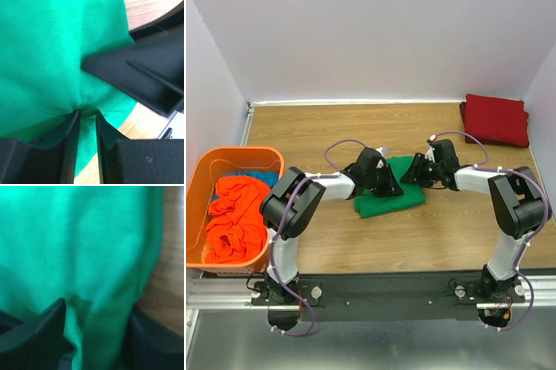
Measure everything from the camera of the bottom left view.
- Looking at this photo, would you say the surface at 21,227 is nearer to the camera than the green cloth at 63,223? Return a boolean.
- false
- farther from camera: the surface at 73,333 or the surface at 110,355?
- the surface at 73,333
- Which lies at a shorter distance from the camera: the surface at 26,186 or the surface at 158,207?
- the surface at 158,207
